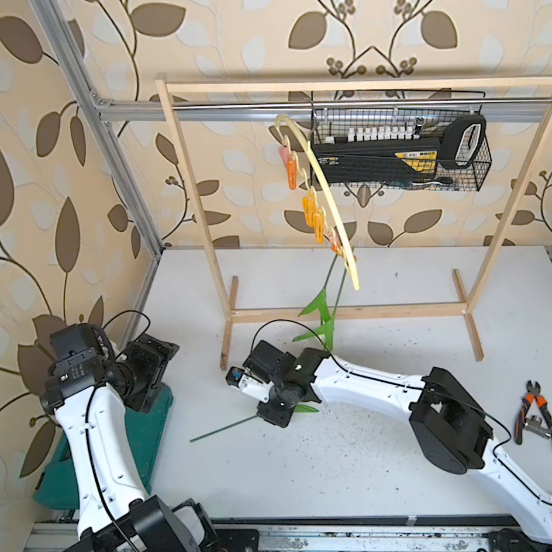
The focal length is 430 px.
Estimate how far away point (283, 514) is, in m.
0.802
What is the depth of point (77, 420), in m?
0.488
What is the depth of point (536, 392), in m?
0.937
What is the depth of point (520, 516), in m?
0.637
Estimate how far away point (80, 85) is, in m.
0.881
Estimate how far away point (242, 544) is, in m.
0.760
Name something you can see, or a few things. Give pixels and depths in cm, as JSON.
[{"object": "back black wire basket", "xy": [396, 140], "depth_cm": 85.1}]
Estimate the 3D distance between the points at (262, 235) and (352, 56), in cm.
54.4
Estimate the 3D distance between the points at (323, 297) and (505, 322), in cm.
48.4
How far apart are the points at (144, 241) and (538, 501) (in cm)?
111.4
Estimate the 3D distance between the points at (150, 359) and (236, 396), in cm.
19.7
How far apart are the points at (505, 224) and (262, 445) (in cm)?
65.9
